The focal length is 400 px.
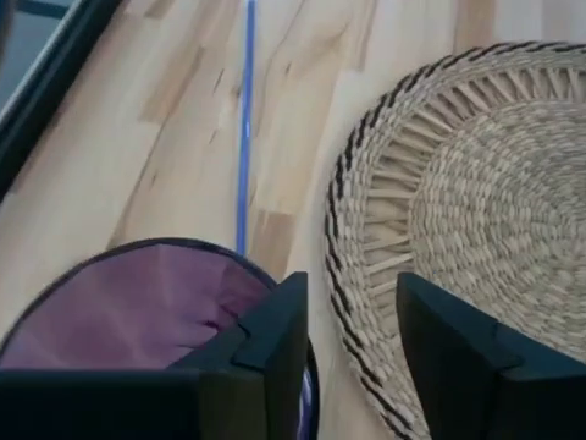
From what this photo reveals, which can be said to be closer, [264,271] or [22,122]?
[264,271]

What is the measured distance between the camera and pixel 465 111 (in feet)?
1.054

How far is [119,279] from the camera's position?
0.285 meters

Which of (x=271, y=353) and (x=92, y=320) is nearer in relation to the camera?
(x=271, y=353)

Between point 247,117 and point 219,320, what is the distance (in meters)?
0.169

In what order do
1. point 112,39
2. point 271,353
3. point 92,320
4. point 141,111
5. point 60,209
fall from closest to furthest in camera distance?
point 271,353 → point 92,320 → point 60,209 → point 141,111 → point 112,39

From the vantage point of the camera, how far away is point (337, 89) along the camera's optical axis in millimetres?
345

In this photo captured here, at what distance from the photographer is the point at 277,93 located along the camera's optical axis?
0.347m

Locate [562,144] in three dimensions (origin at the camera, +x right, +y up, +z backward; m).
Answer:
(0.217, 0.061, -0.303)

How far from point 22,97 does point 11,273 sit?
0.501ft

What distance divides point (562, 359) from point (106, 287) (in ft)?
0.929

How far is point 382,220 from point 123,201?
0.198 m

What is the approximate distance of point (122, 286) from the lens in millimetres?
283

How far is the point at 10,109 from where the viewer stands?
341 millimetres

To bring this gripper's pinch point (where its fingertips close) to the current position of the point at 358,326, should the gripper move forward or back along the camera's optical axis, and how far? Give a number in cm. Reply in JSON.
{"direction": "forward", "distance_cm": 14.9}

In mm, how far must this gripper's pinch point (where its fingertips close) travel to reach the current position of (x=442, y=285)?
180

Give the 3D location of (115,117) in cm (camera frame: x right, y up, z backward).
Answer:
(-15.1, 8.7, -34.7)

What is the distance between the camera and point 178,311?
275 millimetres

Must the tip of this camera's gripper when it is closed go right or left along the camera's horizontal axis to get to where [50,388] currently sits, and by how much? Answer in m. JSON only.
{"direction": "left", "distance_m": 0.039}

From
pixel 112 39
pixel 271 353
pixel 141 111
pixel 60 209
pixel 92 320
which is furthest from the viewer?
pixel 112 39

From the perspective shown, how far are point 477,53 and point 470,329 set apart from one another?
347mm

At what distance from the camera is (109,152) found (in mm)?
333

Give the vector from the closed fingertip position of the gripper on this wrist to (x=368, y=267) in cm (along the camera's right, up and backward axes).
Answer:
(3.5, -1.3, -16.6)

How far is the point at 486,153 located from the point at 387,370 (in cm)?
18.4

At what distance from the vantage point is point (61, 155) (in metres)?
0.335

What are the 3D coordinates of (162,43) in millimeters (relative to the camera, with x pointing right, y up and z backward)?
(-122, 166, -381)
